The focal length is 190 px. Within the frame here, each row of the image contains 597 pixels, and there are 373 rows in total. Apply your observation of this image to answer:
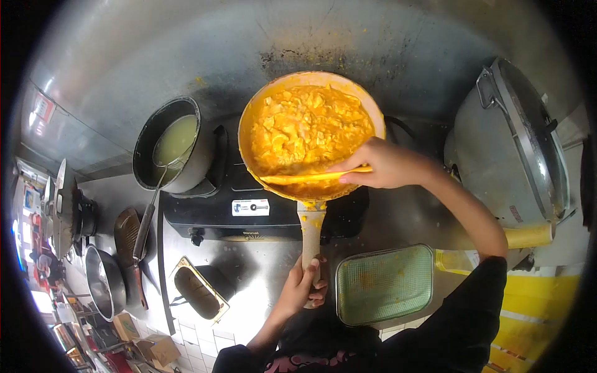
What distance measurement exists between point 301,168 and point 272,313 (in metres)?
0.279

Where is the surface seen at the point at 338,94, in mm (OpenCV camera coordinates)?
(85, -216, 428)

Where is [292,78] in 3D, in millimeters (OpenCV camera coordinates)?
(-26, -254, 417)

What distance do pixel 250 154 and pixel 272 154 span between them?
0.145 ft

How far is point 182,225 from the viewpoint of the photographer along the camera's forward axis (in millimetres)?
463

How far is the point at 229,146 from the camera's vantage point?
0.495 meters

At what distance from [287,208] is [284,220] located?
2.8 cm

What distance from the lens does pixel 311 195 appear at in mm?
369

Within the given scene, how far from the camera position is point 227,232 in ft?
1.547

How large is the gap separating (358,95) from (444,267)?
0.561 meters

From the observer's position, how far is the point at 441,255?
1.448 ft

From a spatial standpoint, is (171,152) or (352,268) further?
(352,268)

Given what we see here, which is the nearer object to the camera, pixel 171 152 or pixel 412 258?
pixel 171 152

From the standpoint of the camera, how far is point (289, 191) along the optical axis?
1.223 ft

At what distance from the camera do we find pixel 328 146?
384 millimetres

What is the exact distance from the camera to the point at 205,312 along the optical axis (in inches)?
13.74

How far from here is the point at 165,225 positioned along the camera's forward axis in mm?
563

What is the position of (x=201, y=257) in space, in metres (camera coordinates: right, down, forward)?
(-0.330, 0.245, 0.525)

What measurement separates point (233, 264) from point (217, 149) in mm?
340

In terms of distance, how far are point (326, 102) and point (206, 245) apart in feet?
1.811
